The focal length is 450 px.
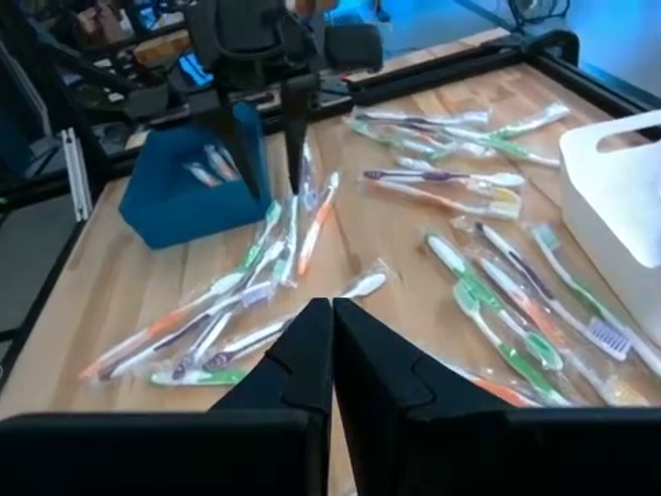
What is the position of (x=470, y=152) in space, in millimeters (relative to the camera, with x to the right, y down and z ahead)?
(166, -115, 549)

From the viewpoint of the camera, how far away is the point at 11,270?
93.17 inches

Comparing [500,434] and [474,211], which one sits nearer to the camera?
[500,434]

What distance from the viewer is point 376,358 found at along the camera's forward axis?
0.244 ft

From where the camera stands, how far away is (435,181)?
522 mm

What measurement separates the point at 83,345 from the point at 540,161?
53.2cm

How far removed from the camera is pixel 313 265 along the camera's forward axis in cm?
46.8

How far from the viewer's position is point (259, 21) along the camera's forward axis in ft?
0.885

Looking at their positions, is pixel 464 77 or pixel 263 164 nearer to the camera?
pixel 263 164

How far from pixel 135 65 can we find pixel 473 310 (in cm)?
175.1

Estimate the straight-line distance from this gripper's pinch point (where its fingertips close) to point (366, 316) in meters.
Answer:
0.016

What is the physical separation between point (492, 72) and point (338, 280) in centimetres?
48.7

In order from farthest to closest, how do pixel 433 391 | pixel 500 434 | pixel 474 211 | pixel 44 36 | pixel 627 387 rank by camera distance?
pixel 44 36 > pixel 474 211 > pixel 627 387 > pixel 433 391 > pixel 500 434

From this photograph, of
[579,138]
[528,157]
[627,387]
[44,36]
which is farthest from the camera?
[44,36]

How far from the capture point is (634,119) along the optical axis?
1.343 ft

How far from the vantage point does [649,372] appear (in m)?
0.307

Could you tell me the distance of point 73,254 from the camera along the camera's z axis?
59.6 centimetres

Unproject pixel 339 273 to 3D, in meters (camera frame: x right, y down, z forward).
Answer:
(0.008, 0.025, 0.451)

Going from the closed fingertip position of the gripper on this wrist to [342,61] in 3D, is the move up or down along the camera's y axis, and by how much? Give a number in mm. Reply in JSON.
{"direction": "up", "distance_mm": 144}

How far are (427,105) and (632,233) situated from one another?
0.370 meters

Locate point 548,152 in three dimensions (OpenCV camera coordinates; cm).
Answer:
(24.7, -10.9, 52.6)

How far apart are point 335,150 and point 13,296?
2.269 metres

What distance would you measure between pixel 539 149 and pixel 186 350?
445 millimetres

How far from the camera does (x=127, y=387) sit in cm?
39.4

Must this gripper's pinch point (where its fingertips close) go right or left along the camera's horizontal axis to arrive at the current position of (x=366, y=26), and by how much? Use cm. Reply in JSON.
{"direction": "right", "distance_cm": 2.3}

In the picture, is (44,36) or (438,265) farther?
(44,36)

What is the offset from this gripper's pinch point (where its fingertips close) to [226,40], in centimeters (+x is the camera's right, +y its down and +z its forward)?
(-6.8, -14.9, 16.8)
